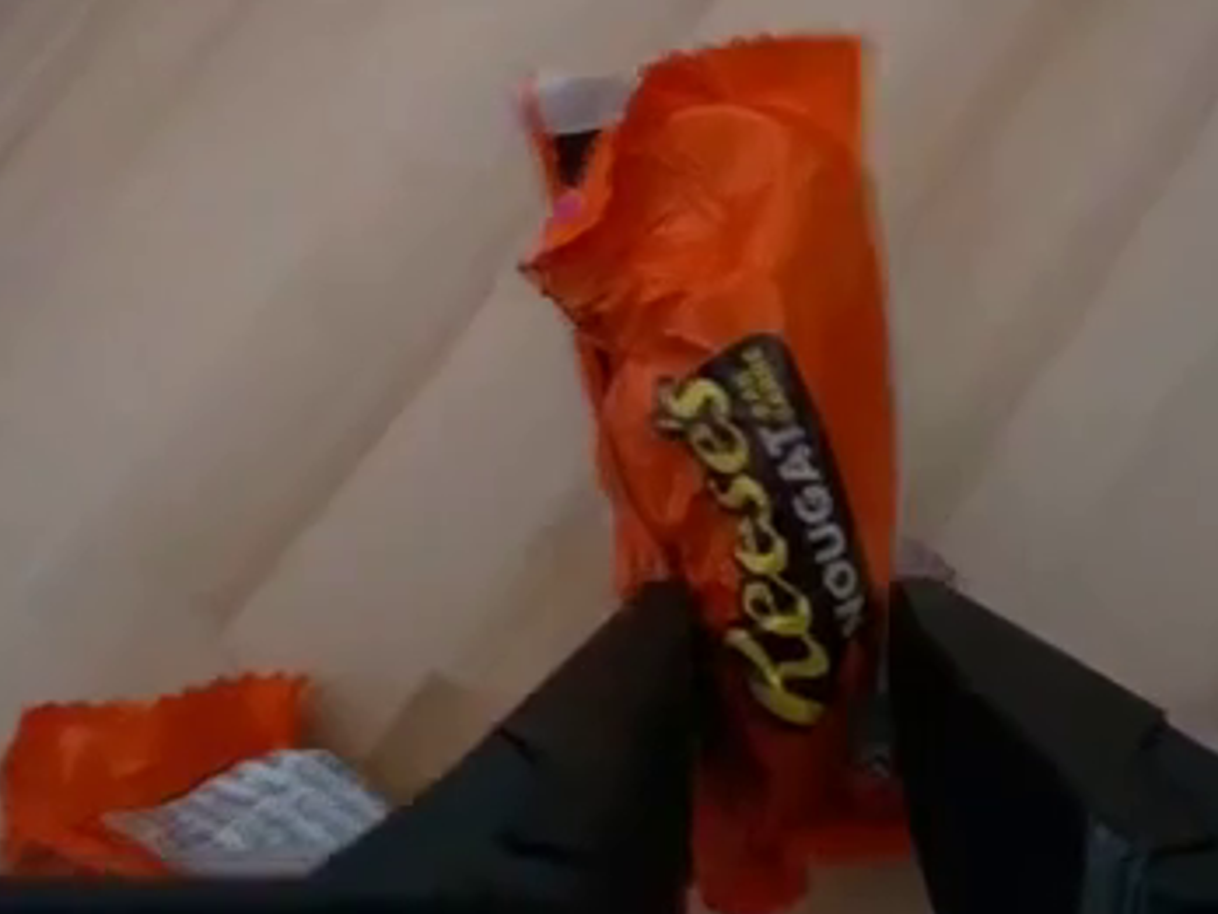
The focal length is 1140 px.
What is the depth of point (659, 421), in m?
0.095
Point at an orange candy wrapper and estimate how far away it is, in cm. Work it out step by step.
Location: (708, 267)
Opposite edges: (682, 54), (771, 910)
Apparent size = √((771 − 682)² + (910 − 54)²) = 861 px
Actual size ≈ 7.5 cm
Depth = focal length × actual size / apparent size = 1140 × 7.5 / 861 = 9.9 cm
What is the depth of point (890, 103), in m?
0.131
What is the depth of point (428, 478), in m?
0.128
